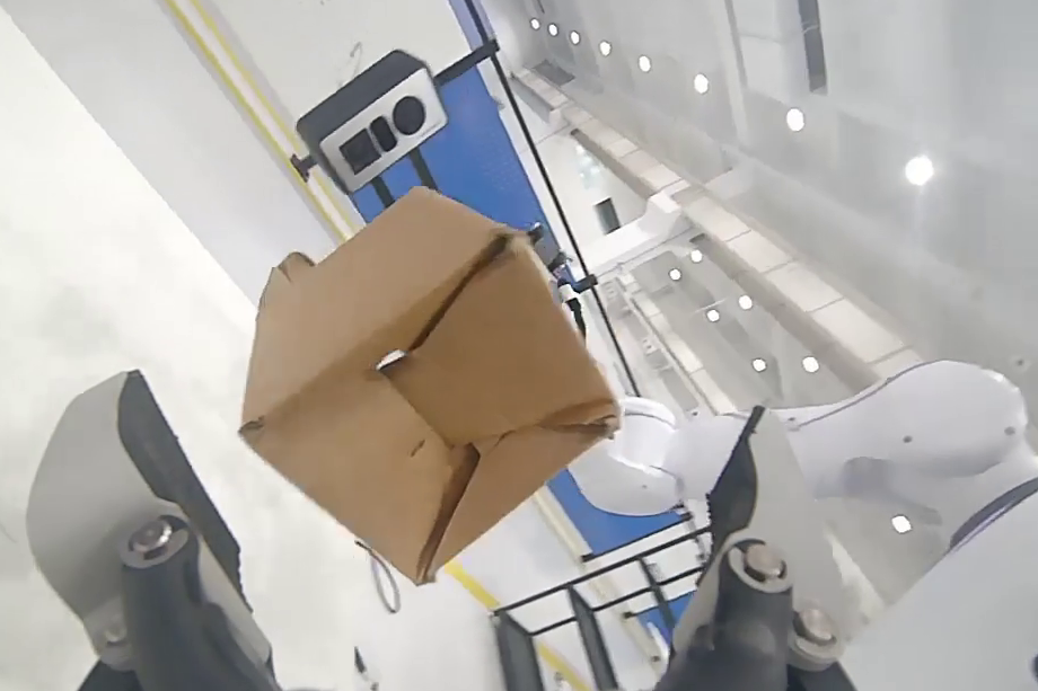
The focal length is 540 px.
<question>How wide should I open the fingers to get around the carton at pixel 423,384, in metres?</question>
<answer>0.086 m</answer>
<question>The carton at pixel 423,384 is how far from the camera, in metres?</question>
<answer>0.153 m</answer>
